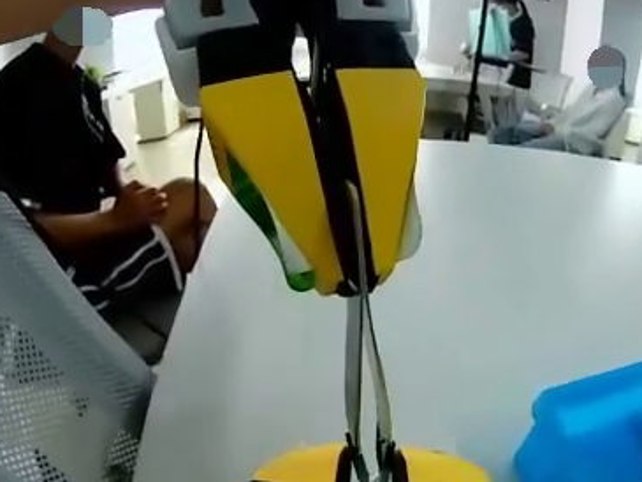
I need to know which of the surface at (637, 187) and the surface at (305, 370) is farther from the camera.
The surface at (637, 187) is further away.

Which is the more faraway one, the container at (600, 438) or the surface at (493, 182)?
The surface at (493, 182) is the more distant one.

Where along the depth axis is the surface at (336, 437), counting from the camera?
Around 180 mm.

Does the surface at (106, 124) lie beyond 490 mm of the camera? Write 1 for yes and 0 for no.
1

